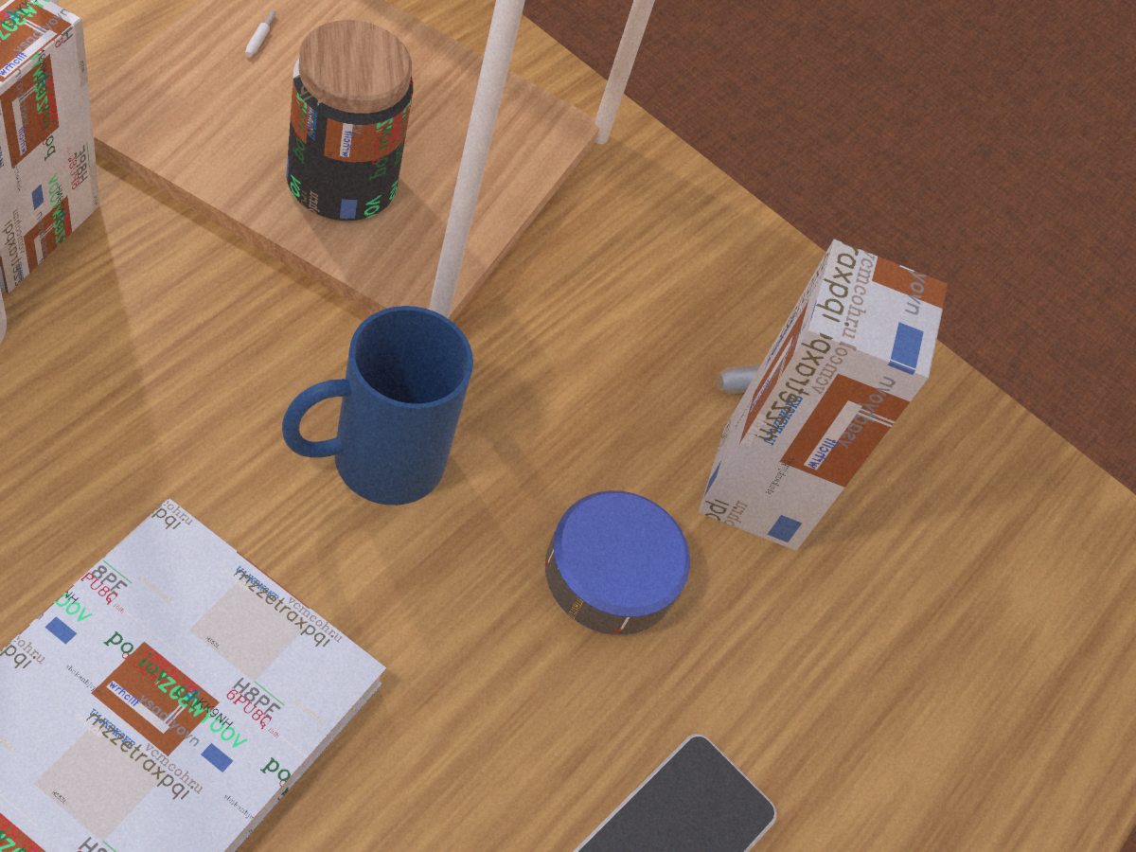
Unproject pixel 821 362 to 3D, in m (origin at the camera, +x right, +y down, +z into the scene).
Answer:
(0.137, -0.035, 0.763)

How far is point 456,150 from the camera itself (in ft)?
3.331

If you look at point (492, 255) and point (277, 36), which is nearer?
point (492, 255)

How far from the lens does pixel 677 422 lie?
3.114ft

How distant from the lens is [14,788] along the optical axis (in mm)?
711

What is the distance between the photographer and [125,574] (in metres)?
0.784

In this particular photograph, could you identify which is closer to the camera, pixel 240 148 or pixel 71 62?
pixel 71 62

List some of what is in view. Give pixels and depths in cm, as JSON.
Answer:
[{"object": "box", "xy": [825, 394], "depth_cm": 78.3}, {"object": "plug", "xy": [259, 35], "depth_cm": 102.4}]

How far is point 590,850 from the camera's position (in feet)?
2.538

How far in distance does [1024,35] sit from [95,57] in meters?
1.708

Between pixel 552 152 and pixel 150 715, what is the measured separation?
19.78 inches

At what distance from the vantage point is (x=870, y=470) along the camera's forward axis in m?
0.962

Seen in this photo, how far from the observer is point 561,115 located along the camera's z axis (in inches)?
41.60

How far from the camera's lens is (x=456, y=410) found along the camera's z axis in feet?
2.654

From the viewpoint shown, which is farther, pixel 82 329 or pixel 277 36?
pixel 277 36

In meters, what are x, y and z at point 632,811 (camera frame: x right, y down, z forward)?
(0.036, 0.216, 0.790)

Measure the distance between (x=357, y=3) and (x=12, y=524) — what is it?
48.8 centimetres

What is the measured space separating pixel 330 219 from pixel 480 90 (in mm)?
253
